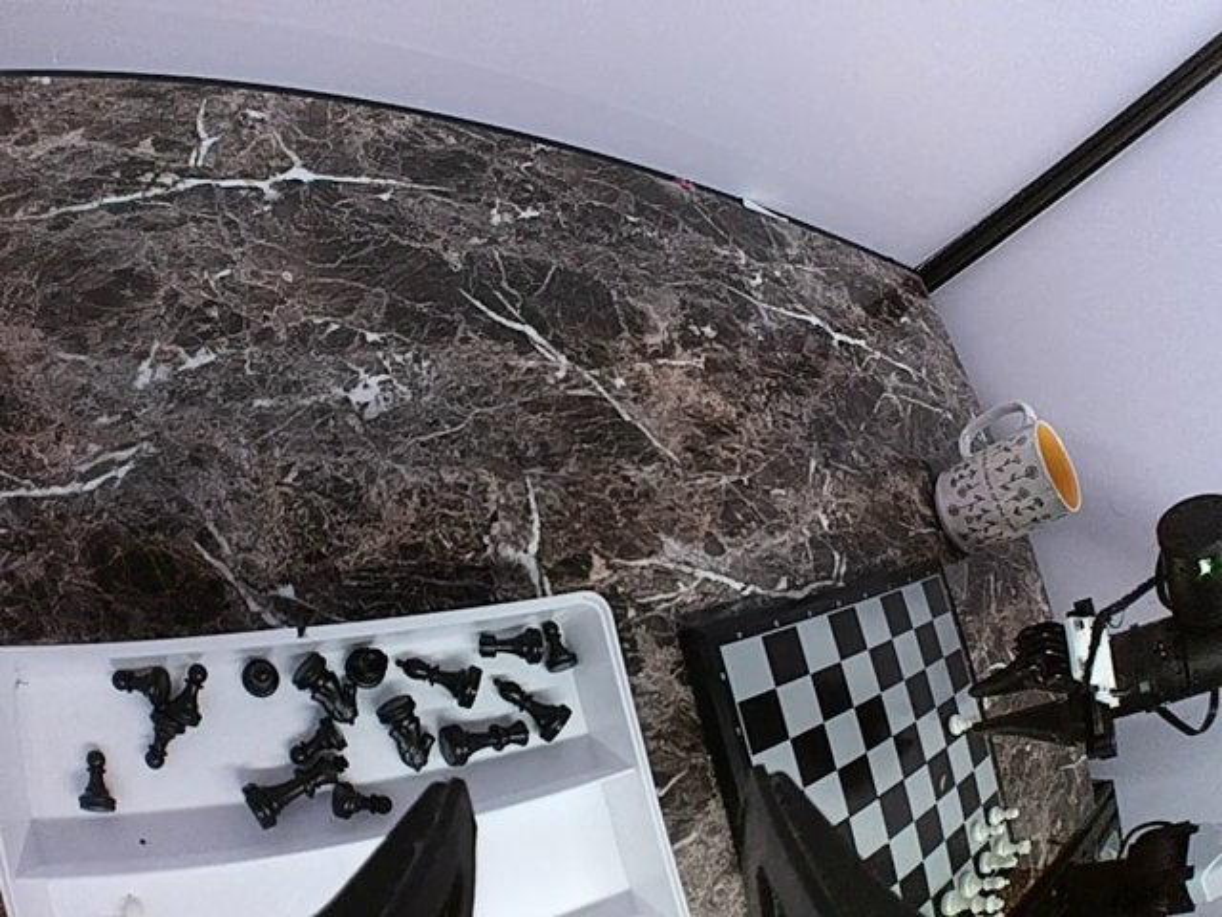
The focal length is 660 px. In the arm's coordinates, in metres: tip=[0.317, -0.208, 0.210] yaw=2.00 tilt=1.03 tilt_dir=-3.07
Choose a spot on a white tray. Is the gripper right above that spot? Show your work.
White tray: at (569, 845)
Spot straight below the gripper: (374, 792)
Offset right in the image ≈ 0.094 m
Offset up in the image ≈ -0.021 m
Image right, in the arm's axes = (cos(yaw), sin(yaw)) = (cos(2.00), sin(2.00)) = (-0.416, 0.909)
Image up, in the arm's axes = (-sin(yaw), cos(yaw)) = (-0.909, -0.416)
Move = offset right * image right + offset up * image up = 0.094 * (-0.416, 0.909) + (-0.021) * (-0.909, -0.416) = (-0.020, 0.094) m
New position = tip + move = (0.317, -0.208) + (-0.020, 0.094) = (0.297, -0.114) m
Distance to move = sqrt((-0.020)^2 + 0.094^2) = 0.096 m
Lined up (within 0.02 m)? 0.096 >= 0.02, so no
